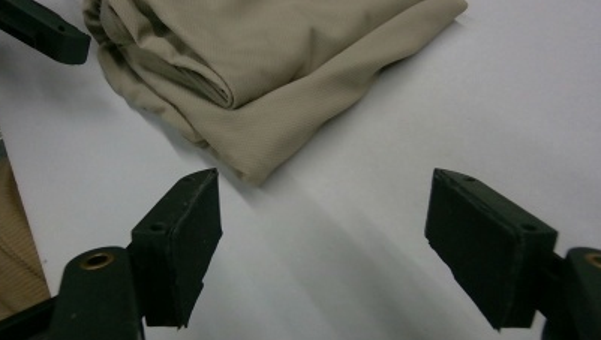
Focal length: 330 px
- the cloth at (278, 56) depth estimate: 15.6 cm.
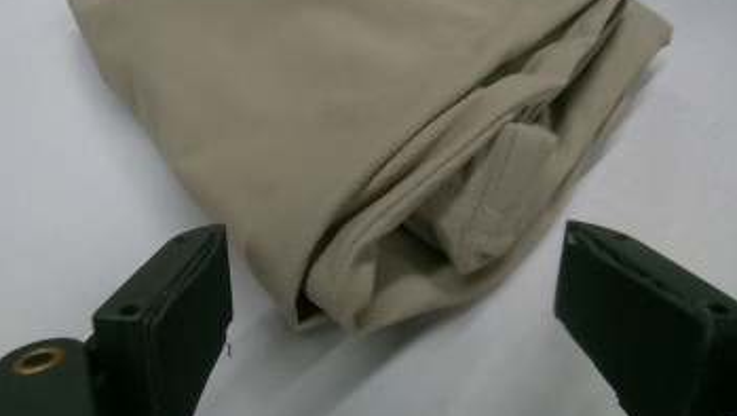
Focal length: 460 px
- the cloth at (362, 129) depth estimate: 9.5 cm.
